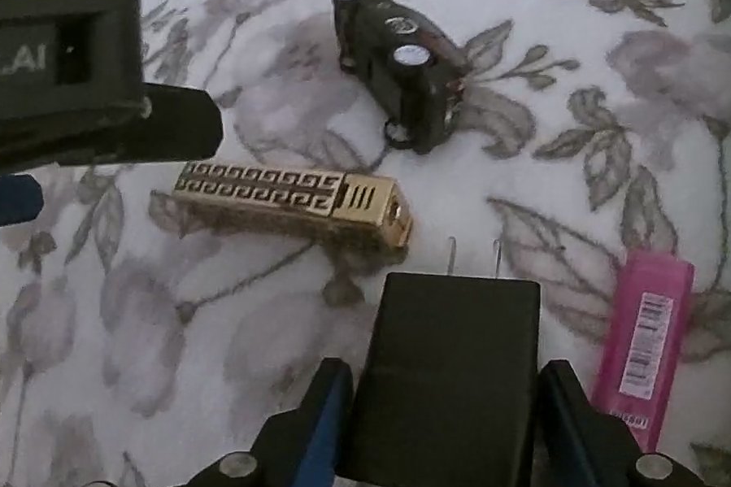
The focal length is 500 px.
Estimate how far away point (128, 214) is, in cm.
18.0
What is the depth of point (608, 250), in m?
0.136
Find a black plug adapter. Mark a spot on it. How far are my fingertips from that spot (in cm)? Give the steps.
Where the fingertips would meet: at (444, 376), depth ≈ 12.9 cm
Black plug adapter: at (441, 419), depth ≈ 9.5 cm
Forward = object depth - fingertip depth = 9.5 - 12.9 = -3.4 cm
Right of the fingertips ≈ -0.1 cm
Down from the fingertips ≈ -0.1 cm
Distance = √(forward² + right² + down²) = √((-3.4)² + (-0.1)² + (-0.1)²) = 3.4 cm
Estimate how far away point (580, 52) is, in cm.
16.6
